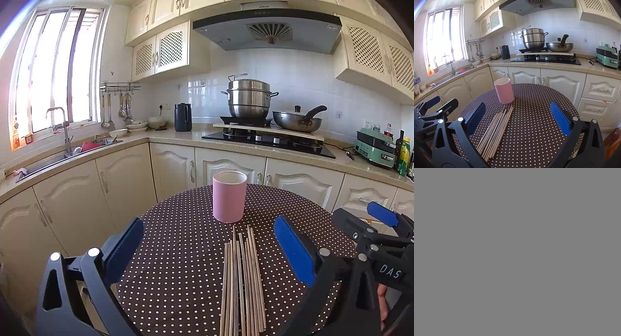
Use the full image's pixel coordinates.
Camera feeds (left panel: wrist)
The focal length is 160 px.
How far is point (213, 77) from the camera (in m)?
1.268
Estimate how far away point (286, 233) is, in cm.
9.3
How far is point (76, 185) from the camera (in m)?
0.653
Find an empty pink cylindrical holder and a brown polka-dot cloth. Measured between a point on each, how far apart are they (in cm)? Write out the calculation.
Empty pink cylindrical holder: pixel (229, 196), depth: about 35.9 cm
Brown polka-dot cloth: pixel (181, 233), depth: about 35.1 cm
Gap across the image: about 14.2 cm
Depth gap = 35.9 - 35.1 = 0.8 cm
Total distance = sqrt(gap across the image^2 + depth gap^2) = sqrt(14.2^2 + 0.8^2) = 14.2 cm
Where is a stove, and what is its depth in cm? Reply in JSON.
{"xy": [269, 139], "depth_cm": 84.8}
